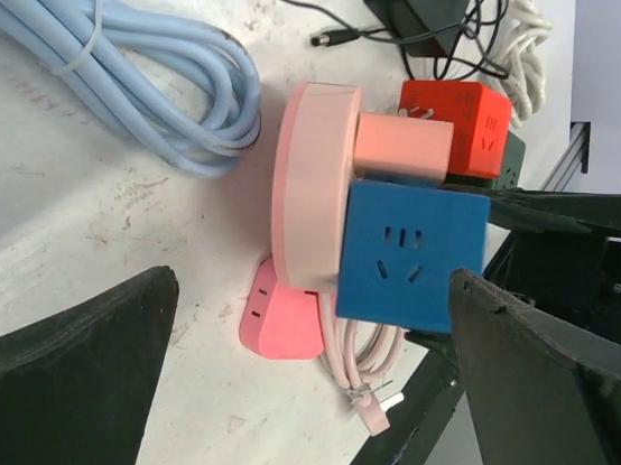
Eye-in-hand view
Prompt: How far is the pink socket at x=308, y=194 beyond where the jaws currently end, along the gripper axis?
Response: 1.9 in

